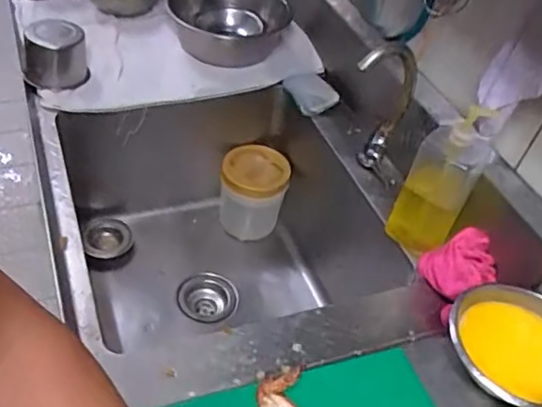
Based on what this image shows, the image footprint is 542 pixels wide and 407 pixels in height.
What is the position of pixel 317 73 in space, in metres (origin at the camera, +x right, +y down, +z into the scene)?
(0.093, -0.265, 1.203)

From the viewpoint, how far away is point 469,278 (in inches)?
33.44

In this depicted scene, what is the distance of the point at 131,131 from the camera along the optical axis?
1.145 meters

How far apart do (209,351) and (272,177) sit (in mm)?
555

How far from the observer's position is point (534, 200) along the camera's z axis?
0.805 meters

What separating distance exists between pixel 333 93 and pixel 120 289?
0.586 metres

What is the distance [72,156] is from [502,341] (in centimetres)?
82.2

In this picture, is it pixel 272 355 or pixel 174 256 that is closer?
pixel 272 355

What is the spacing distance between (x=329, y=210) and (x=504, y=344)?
0.584 metres

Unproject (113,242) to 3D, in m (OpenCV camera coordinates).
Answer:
(-0.332, 0.081, 1.205)

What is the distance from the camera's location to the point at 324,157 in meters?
1.181

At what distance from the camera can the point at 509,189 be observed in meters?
0.824

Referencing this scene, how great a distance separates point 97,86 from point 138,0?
12.16 inches

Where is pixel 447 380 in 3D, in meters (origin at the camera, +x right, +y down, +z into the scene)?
(0.222, 0.223, 0.752)

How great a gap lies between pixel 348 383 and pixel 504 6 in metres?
0.526

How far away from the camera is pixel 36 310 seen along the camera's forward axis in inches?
15.52

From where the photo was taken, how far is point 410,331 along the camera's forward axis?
79.7 centimetres

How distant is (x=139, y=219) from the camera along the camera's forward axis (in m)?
1.273

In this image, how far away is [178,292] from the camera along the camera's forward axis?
114.3cm

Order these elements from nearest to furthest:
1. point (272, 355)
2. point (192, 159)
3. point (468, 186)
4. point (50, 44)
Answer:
1. point (272, 355)
2. point (468, 186)
3. point (50, 44)
4. point (192, 159)

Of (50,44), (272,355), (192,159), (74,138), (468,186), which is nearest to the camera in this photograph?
(272,355)

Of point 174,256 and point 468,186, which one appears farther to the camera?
point 174,256
